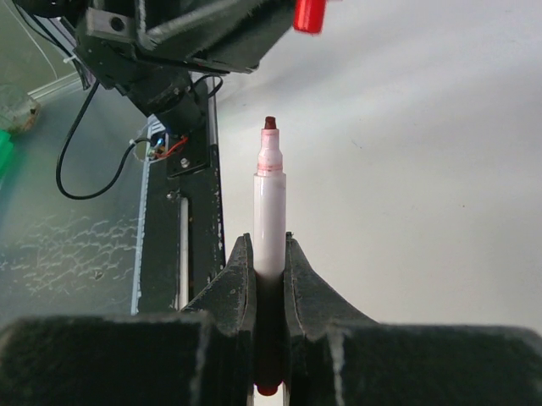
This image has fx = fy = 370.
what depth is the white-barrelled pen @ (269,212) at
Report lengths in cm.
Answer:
Approximately 10.5 cm
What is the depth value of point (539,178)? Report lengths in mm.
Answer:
Approximately 370 mm
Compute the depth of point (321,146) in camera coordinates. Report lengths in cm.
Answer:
Approximately 49.0 cm
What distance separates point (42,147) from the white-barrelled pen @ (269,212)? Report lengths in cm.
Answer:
Approximately 78.1 cm
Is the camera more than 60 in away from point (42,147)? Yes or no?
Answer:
No
